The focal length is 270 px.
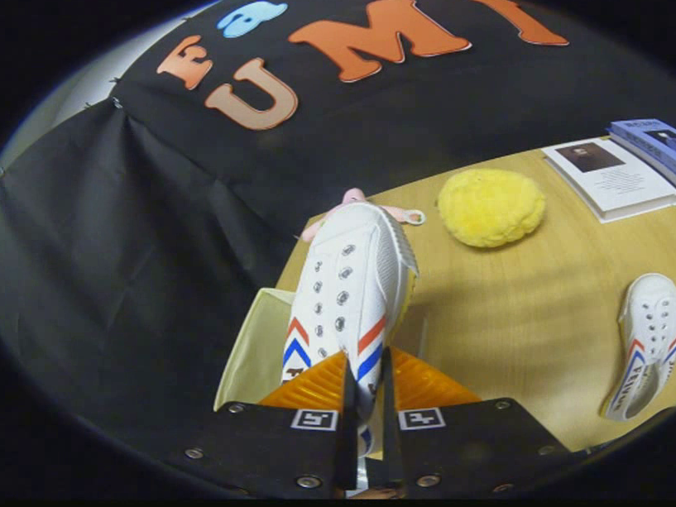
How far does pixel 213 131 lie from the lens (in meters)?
0.72

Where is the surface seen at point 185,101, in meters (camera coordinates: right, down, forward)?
(-0.500, -0.542, 0.619)

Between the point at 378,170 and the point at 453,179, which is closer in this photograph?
the point at 453,179

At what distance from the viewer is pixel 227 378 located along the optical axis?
11.88 inches

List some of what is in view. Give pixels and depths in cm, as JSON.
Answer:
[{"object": "worktop", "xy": [535, 305], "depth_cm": 27.4}, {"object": "white shoe", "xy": [350, 295], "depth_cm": 13.5}]

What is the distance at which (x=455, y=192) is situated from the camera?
0.36 m

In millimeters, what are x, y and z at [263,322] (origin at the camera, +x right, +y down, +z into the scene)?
(-109, 112, 369)

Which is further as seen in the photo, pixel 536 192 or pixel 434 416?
pixel 536 192

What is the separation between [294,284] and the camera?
2.099ft

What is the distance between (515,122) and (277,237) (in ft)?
3.17

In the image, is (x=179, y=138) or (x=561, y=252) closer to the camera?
(x=561, y=252)

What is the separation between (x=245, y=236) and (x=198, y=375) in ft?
2.07

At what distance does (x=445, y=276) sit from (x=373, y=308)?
315 millimetres

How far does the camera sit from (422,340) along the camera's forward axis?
351mm

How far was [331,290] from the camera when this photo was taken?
0.488 ft

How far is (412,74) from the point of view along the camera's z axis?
460 mm

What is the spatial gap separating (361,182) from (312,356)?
713 millimetres

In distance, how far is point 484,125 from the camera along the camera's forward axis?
19.92 inches
